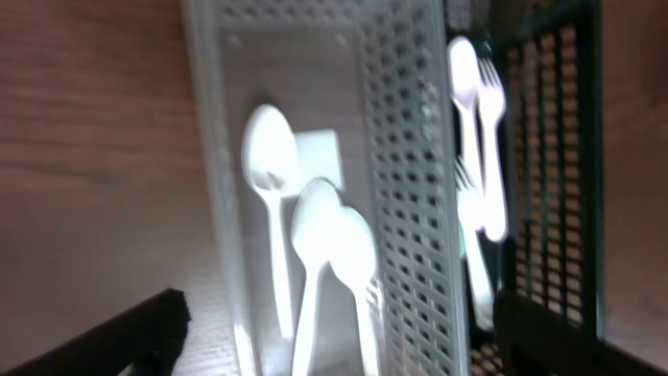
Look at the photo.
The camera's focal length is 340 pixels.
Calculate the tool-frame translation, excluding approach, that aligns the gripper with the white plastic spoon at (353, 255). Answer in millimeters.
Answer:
Right: 14 millimeters; down: 91 millimeters
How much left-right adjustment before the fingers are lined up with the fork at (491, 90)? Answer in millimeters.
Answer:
Right: 132 millimeters
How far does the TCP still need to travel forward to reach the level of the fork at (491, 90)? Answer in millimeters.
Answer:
225 millimeters
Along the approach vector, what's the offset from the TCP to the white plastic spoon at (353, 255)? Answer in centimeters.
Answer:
14.4 centimeters
